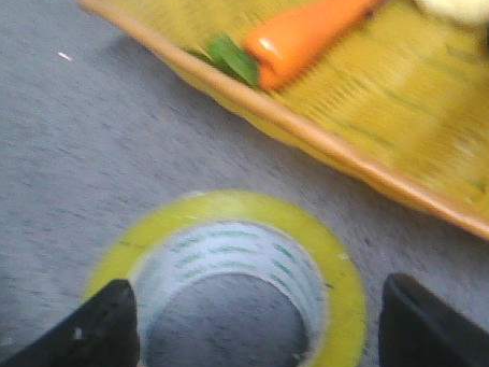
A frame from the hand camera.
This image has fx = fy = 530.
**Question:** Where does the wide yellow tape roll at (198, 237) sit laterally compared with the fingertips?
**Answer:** The side-to-side move that centers the gripper on the wide yellow tape roll at (198, 237) is 1.0 inches left.

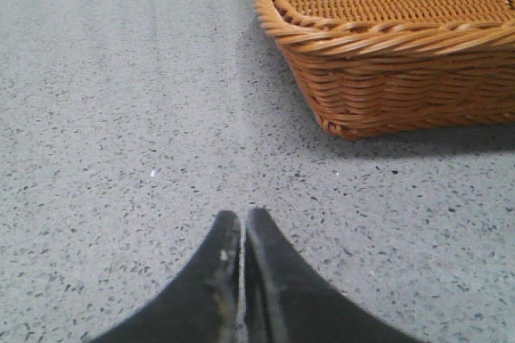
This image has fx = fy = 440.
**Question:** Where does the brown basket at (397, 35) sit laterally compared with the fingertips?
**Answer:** The side-to-side move that centers the gripper on the brown basket at (397, 35) is 2.4 inches right.

